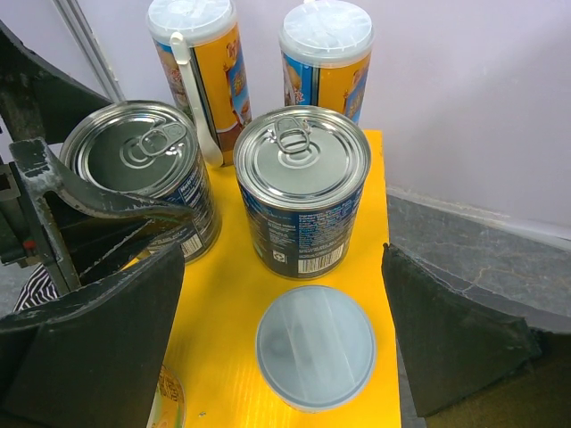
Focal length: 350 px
Operator: my fingertips and the pale-lidded can at (x=136, y=147), less than 0.3 meters apart? Yes or no?
Robot: Yes
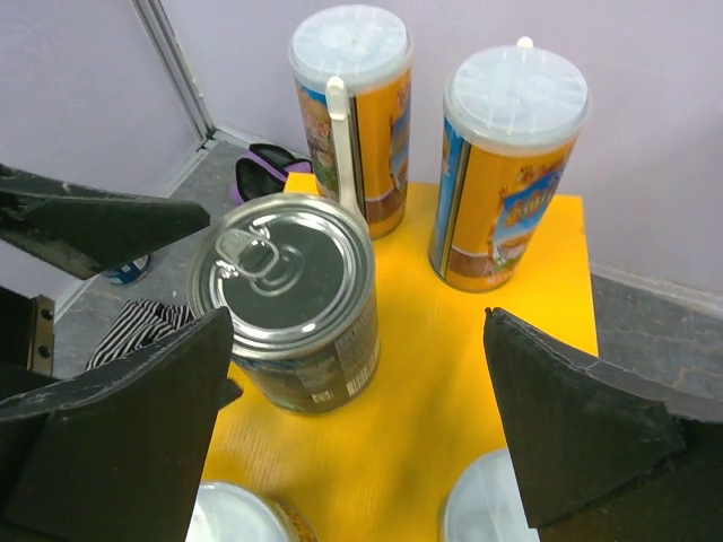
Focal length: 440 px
Operator: my fingertips and the pale lid at (x=359, y=44), less than 0.3 meters apart? Yes or no?
Robot: Yes
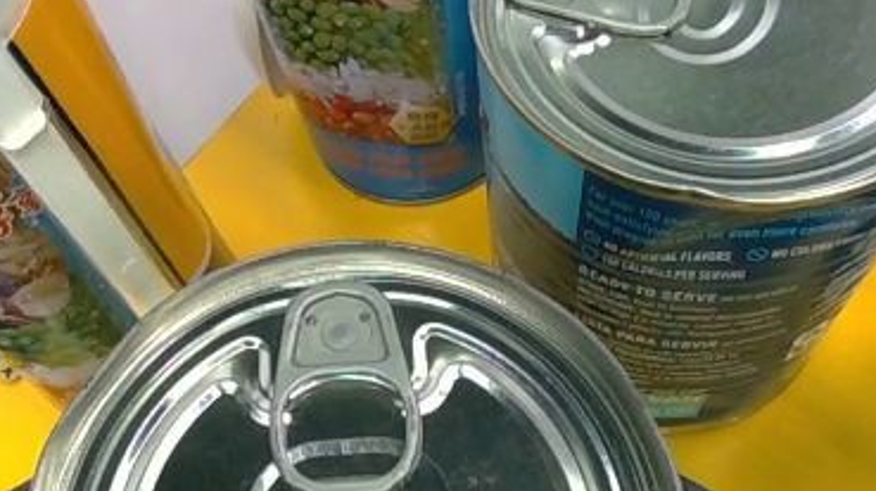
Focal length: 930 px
Operator: my fingertips and the tin at (x=751, y=3), less than 0.24 meters apart? Yes or no?
Robot: Yes
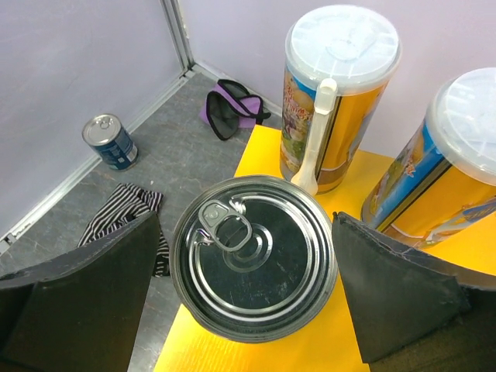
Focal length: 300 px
Operator: my fingertips and the tin at (x=253, y=266), less than 0.06 meters apart? Yes or no?
Robot: Yes
